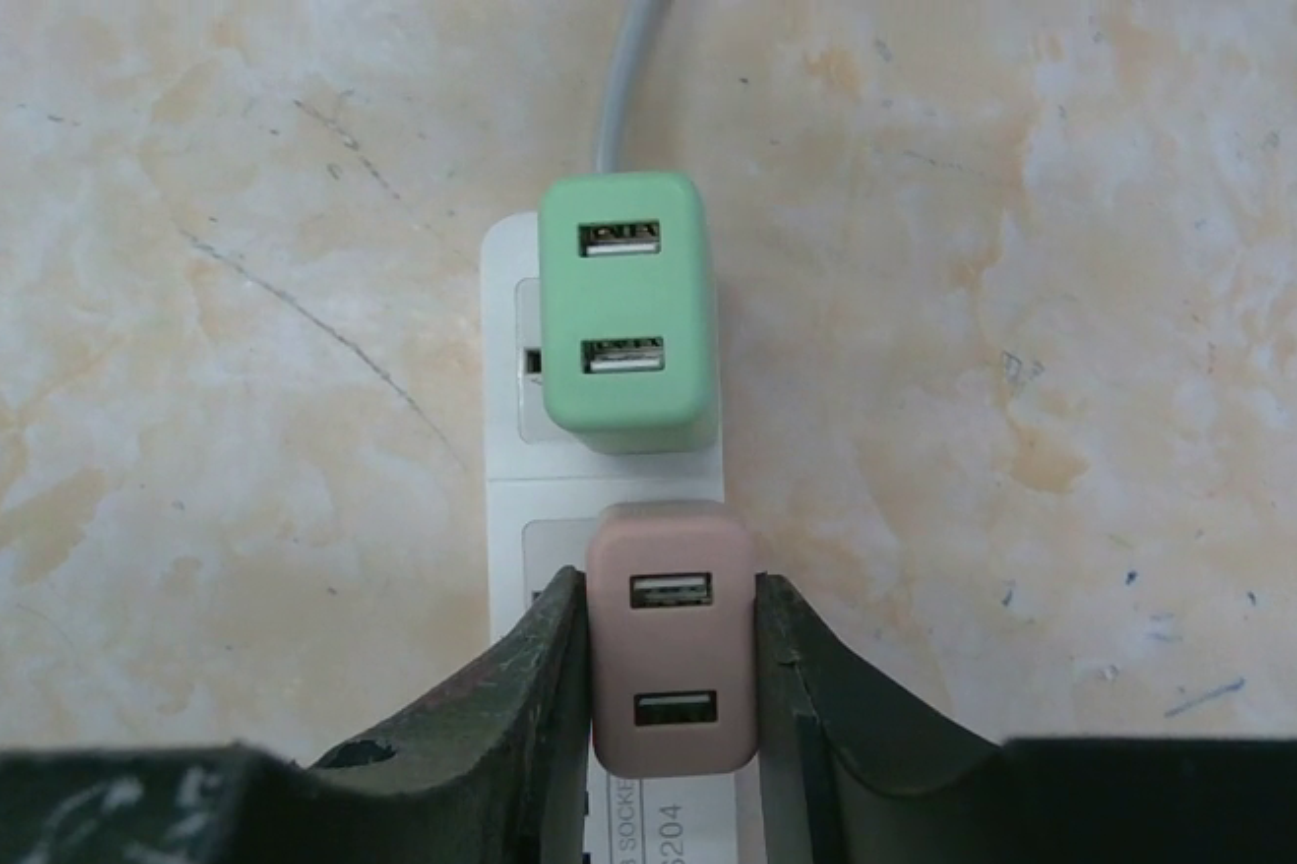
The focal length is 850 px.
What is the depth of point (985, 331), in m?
0.217
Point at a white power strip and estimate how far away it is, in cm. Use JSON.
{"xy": [552, 500], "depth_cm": 18.6}
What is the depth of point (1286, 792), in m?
0.035
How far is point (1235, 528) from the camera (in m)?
0.225
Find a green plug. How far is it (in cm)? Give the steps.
Position in the image: (628, 306)
Edges: (626, 174), (631, 452)
Size in the image = √((631 − 626)² + (452 − 174)²) = 278 px
Physical size ≈ 4.3 cm
Distance = focal length × physical size ÷ size in the image = 850 × 4.3 ÷ 278 = 13.1 cm
